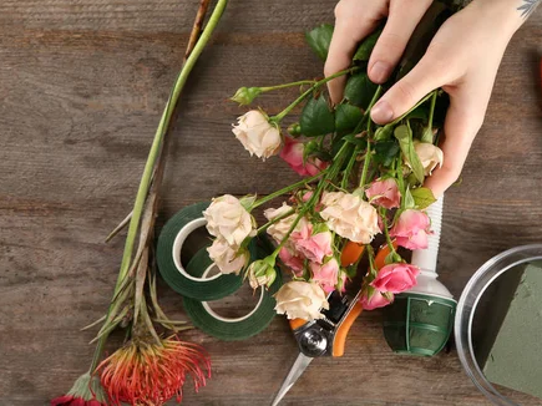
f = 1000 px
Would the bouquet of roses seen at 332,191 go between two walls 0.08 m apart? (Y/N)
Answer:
N
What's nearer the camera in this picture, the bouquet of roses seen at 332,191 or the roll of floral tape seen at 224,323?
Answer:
The bouquet of roses
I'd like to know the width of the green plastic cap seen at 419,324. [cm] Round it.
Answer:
5 cm
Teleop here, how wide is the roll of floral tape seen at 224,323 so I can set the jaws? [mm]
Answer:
81 mm
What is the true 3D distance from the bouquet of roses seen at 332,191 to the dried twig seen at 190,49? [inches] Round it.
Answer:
8 in
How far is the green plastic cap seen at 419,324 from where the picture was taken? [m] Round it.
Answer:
0.76 m
